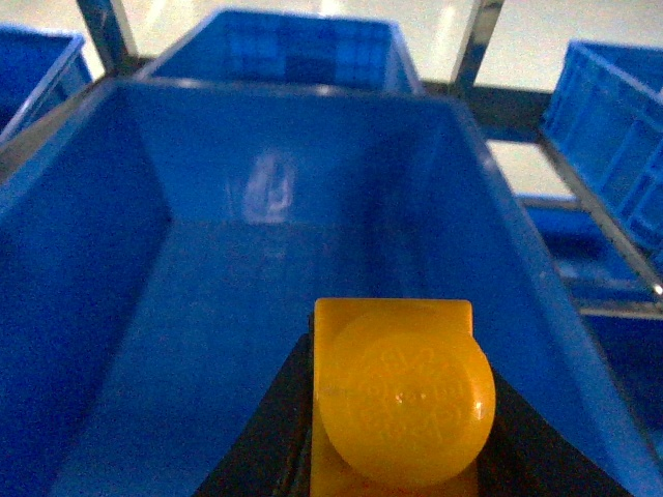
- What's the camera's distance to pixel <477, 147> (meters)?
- 0.362 m
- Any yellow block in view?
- yes
